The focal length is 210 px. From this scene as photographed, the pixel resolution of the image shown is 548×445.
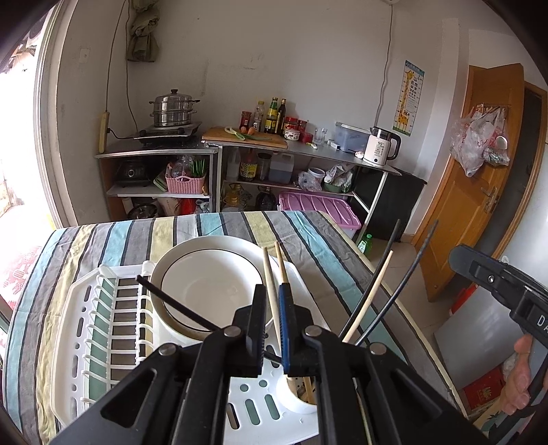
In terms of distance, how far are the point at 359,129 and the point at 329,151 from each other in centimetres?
30.2

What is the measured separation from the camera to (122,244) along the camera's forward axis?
33.8cm

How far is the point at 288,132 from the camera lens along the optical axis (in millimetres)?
1221

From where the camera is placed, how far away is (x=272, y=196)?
1.533 m

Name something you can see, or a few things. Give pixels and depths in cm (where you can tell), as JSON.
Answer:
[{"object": "table", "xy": [103, 240], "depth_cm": 33.5}, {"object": "white plastic dish rack", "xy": [86, 329]}, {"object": "chopsticks", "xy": [368, 299], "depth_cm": 17.2}]

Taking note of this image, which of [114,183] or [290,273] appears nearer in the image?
[290,273]

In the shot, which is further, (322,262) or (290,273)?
(322,262)

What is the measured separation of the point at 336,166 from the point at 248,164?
0.593 metres

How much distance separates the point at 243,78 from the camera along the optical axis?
1.107m

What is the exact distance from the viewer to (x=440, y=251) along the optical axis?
4.251ft

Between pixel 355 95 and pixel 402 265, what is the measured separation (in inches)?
56.16

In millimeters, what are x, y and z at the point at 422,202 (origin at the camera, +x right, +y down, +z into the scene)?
(1426, -312, 1590)

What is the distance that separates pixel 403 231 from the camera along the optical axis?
5.833 feet

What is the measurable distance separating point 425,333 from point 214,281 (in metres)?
1.457

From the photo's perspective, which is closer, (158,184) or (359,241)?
(158,184)

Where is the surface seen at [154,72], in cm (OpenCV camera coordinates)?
(-78.7, -110.7, 94.5)

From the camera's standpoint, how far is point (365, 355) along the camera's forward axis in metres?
0.063

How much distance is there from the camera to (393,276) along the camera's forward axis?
1.427 metres
